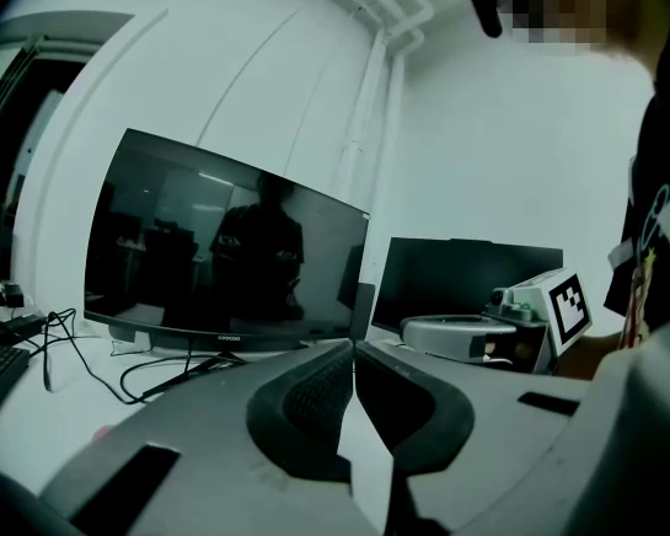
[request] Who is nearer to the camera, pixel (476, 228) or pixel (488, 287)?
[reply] Pixel (488, 287).
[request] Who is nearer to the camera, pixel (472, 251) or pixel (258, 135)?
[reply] Pixel (472, 251).
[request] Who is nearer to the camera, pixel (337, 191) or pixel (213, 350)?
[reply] Pixel (213, 350).
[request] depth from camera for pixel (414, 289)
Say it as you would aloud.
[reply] Five hundred fifty-four millimetres.
